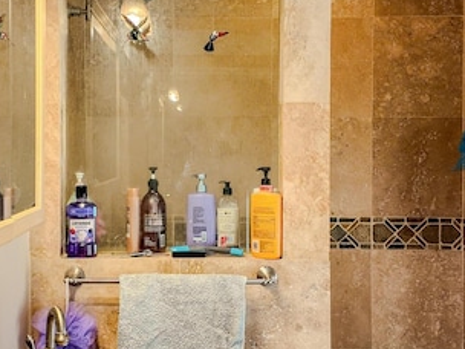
what depth is the brown bottle at <153, 218> at 1.77 m
Tell me the distance between the camera and the pump soap bottle at <265, 219>. 1.67 m
need width of the brown bottle at <153, 218> 0.07 m
Measure longest side of the brown bottle at <153, 218>. 0.22 m
Width across the pump soap bottle at <265, 219>, please. 0.08 m
